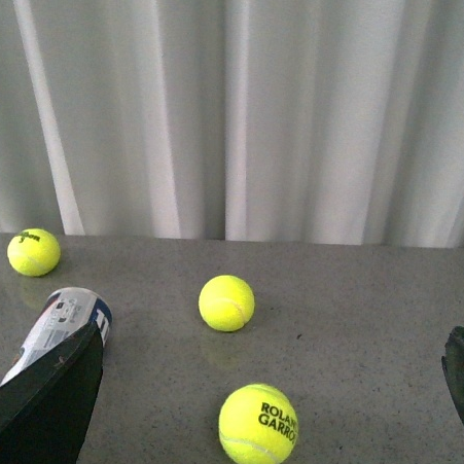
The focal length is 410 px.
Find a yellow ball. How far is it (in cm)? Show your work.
Position in the image: (258, 424)
Edges: (219, 426), (297, 426)
Apparent size = 297 − 219 = 78 px
Physical size ≈ 6.4 cm
Depth = focal length × physical size ÷ apparent size = 410 × 6.4 ÷ 78 = 33.6 cm
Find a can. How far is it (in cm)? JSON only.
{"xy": [71, 308], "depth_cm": 42.1}
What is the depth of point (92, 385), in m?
0.09
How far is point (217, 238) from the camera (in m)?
0.74
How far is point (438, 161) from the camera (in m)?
0.64
